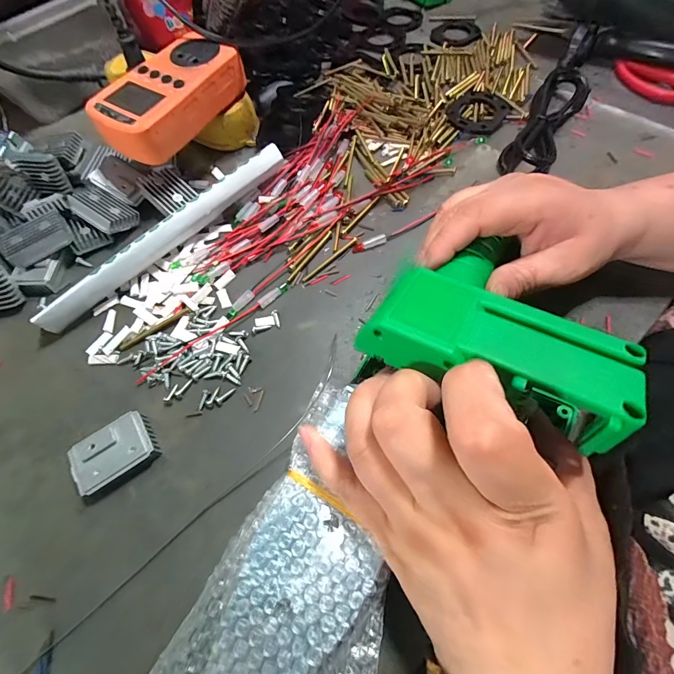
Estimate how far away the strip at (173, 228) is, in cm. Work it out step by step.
Edges: (40, 327), (280, 151)
Real size ≈ 23.7 cm
Size in pixels = √((280 − 40)² + (327 − 151)²) = 298 px
Focal length ≈ 350 px
Depth = focal length × real size ÷ size in pixels = 350 × 23.7 ÷ 298 = 27.8 cm
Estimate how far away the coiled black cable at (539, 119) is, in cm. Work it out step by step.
Edges: (566, 66), (503, 175)
Real size ≈ 11.6 cm
Size in pixels = √((566 − 503)² + (175 − 66)²) = 126 px
Depth = focal length × real size ÷ size in pixels = 350 × 11.6 ÷ 126 = 32.2 cm
